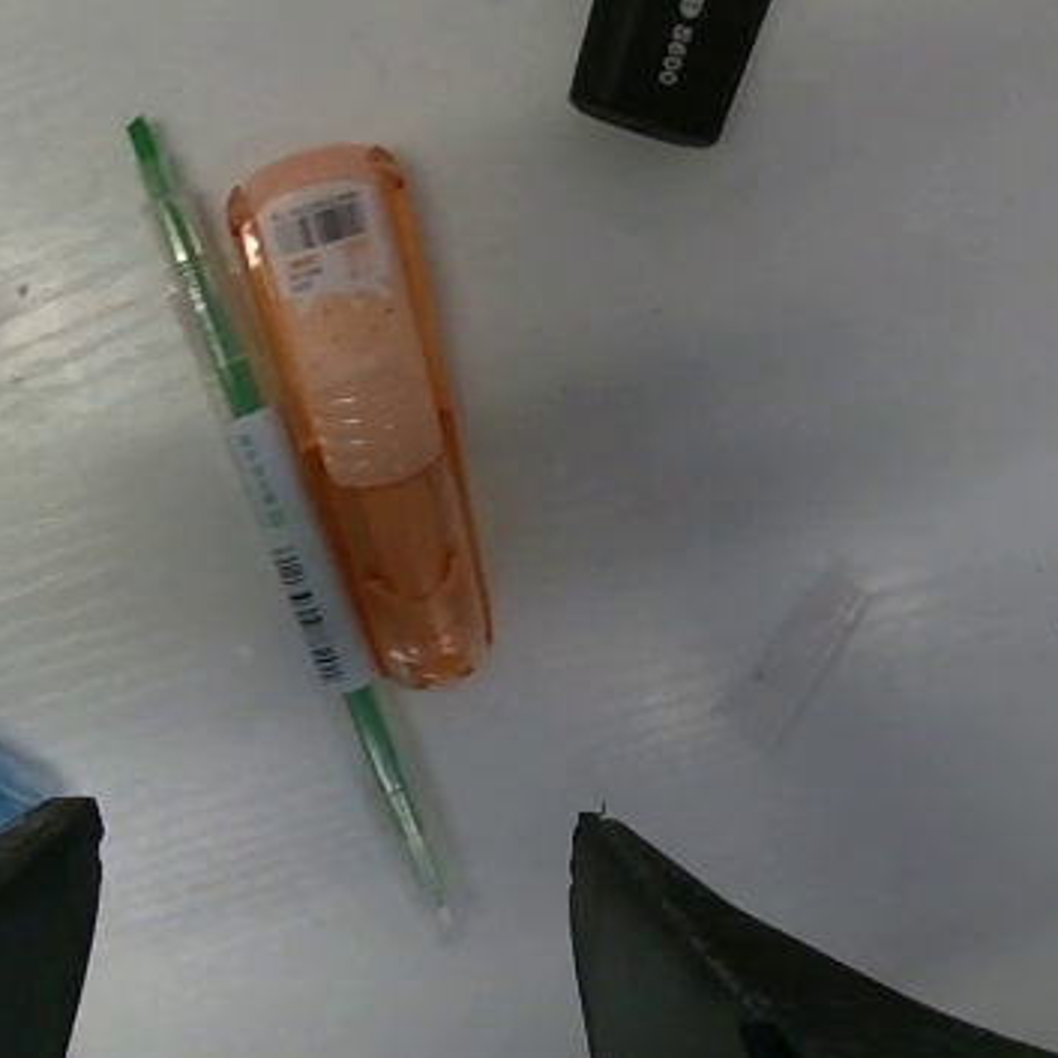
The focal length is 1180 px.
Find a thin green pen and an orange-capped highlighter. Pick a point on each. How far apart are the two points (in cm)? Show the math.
Thin green pen: at (259, 439), depth ~ 18.6 cm
Orange-capped highlighter: at (325, 226), depth ~ 16.9 cm
Offset in the image plane ~ 2.9 cm
Depth offset = 18.6 - 16.9 = 1.7 cm
Total distance = sqrt(offset in the image plane**2 + depth offset**2) = sqrt(2.9**2 + 1.7**2) = 3.4 cm
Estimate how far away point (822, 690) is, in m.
0.212
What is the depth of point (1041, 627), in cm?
21.2
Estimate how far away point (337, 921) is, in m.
0.219
